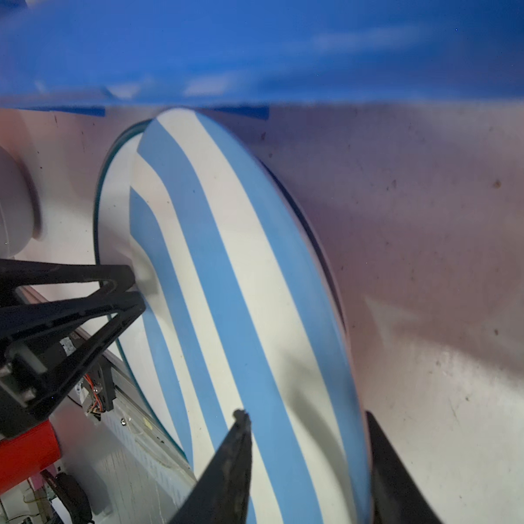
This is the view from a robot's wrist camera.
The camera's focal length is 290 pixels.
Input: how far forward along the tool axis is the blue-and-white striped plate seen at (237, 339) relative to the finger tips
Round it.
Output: 4 centimetres in the pointing direction.
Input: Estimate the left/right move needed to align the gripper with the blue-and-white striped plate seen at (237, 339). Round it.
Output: 3 centimetres to the left, more or less.
